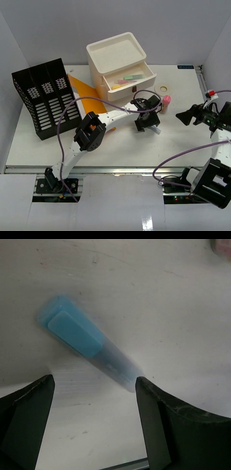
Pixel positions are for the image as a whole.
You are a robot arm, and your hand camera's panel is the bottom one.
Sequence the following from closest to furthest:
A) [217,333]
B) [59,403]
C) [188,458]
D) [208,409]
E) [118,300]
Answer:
[188,458]
[118,300]
[59,403]
[217,333]
[208,409]

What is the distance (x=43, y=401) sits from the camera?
11.9 cm

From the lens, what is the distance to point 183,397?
25.8cm

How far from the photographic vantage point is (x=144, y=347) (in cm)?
17.5

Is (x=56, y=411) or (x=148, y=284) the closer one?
(x=148, y=284)

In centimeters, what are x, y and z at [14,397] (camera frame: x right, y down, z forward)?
(-5.0, 2.2, 9.0)

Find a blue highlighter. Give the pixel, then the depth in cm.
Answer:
[89, 342], 12.7 cm

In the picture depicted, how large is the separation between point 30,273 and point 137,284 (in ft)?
0.234

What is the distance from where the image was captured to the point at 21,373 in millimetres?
139

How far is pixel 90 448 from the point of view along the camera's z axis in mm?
247

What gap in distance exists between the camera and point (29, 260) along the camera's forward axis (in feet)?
0.329

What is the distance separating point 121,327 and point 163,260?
0.180 ft

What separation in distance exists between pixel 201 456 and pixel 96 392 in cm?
13.7

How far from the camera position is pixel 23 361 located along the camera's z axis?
13.4 cm

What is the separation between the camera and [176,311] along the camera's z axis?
165mm

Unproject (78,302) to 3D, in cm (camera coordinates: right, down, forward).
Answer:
(-2.5, -3.5, 12.6)

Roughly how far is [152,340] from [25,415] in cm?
12.2

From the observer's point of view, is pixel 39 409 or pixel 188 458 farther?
pixel 39 409
